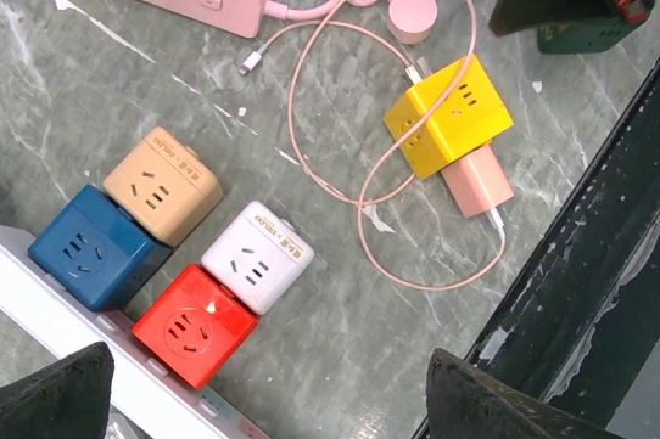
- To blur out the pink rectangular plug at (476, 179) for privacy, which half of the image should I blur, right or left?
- right
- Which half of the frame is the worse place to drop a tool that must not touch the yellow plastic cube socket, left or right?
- right
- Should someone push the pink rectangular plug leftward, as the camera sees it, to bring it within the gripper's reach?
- yes
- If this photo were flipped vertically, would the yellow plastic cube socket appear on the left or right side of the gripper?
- right
